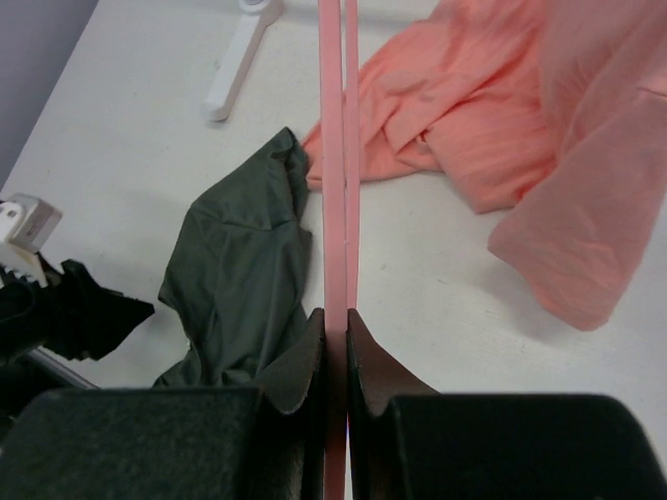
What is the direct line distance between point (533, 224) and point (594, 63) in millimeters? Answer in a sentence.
The segment joining point (533, 224) and point (594, 63) has a length of 94 mm.

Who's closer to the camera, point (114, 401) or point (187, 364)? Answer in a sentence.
Checking point (114, 401) against point (187, 364), the one with less depth is point (114, 401).

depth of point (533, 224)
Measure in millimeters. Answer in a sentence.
Looking through the camera, point (533, 224) is about 253 mm away.

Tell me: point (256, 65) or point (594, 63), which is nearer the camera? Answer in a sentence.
Of the two, point (256, 65) and point (594, 63), the one nearest the camera is point (594, 63).

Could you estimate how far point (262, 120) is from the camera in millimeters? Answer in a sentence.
The distance between the lens and point (262, 120) is 534 mm.

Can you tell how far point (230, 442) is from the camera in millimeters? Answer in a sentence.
Relative to the camera, point (230, 442) sits at a depth of 32 mm.

